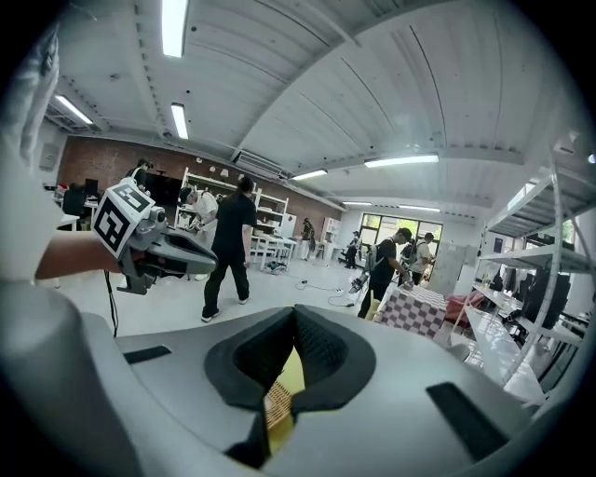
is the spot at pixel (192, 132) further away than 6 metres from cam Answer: no
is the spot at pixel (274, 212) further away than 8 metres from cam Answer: no
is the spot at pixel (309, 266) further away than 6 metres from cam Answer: no
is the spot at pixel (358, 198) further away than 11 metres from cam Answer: no
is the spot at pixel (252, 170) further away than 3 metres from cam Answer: yes
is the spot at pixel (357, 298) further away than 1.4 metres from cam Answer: yes
